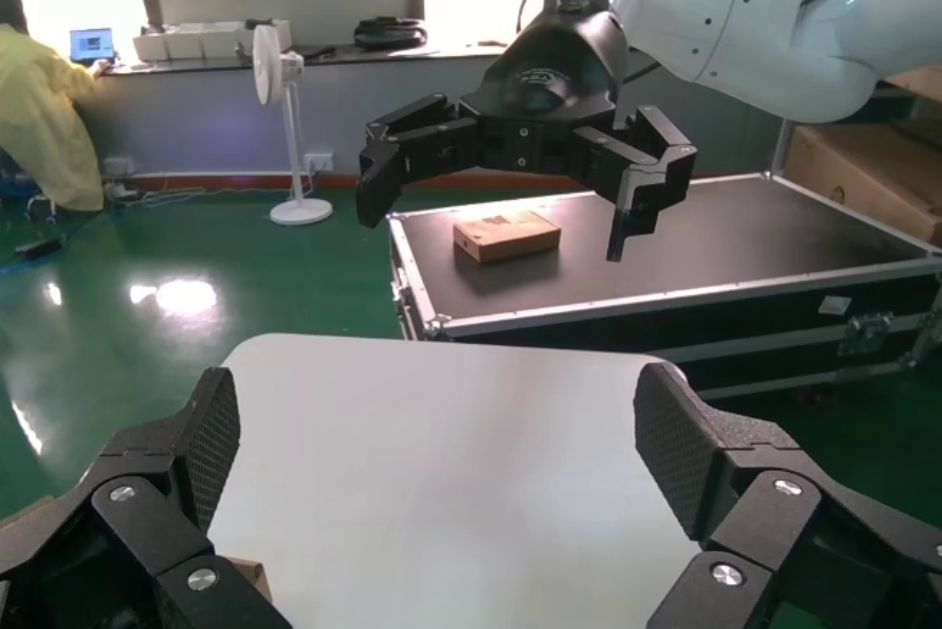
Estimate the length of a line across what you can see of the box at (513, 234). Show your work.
Real span ≈ 26.4 cm
Opposite edges: (457, 244), (559, 227)
Span in the image = √((559 − 457)² + (244 − 227)²) = 103 px
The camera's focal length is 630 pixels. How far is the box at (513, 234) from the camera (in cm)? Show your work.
Depth = focal length × real span / span in the image = 630 × 26.4 / 103 = 161.5 cm
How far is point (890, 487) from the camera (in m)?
1.51
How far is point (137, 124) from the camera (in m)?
3.41
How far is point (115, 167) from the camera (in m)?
3.54
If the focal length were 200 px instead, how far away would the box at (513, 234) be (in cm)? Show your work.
Depth = focal length × real span / span in the image = 200 × 26.4 / 103 = 51.3 cm
